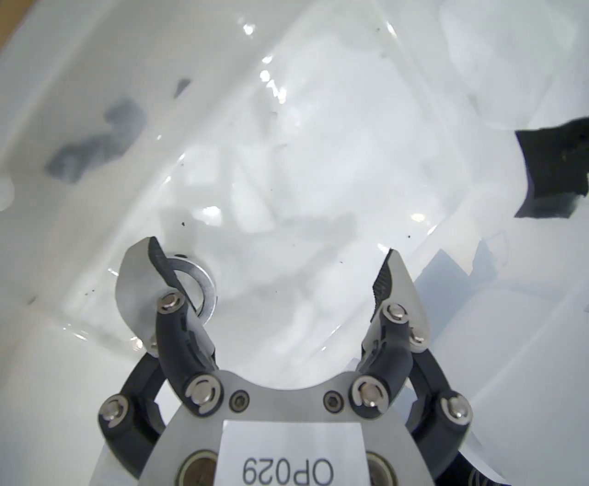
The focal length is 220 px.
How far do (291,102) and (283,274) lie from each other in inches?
3.90

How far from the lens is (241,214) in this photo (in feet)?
0.41

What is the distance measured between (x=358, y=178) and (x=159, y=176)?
11.3 cm

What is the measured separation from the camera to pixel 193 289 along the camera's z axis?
0.13 m

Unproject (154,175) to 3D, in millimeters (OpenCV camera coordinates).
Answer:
(-65, -36, 106)

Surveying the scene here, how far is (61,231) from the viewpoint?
101mm

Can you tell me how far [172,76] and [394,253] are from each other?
0.14 meters

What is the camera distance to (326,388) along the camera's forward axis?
6.0cm

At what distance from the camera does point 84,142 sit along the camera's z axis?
9.4cm

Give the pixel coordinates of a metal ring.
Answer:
[205, 287]

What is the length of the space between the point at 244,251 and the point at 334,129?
0.09 meters

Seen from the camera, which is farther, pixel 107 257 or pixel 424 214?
pixel 424 214

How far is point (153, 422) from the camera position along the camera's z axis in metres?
0.07

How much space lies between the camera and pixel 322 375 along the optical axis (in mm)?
192

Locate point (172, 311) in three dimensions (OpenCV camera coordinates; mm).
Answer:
(-43, 24, 82)

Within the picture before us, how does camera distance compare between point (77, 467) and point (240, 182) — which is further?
point (77, 467)

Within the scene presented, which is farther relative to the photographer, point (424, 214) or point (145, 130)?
point (424, 214)

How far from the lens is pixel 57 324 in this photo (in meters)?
0.11
